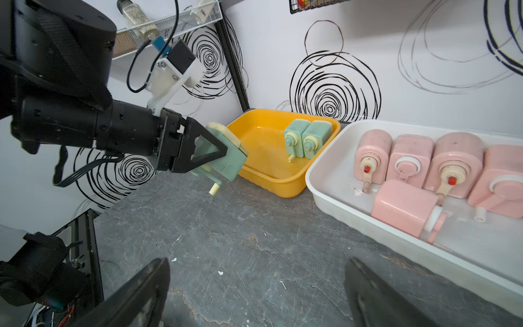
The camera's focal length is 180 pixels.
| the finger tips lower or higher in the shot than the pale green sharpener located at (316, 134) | lower |
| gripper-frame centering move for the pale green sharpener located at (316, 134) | 13.9cm right; 4.8cm down |
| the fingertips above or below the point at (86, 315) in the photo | above |
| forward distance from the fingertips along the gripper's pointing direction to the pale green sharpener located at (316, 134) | 34.8cm |
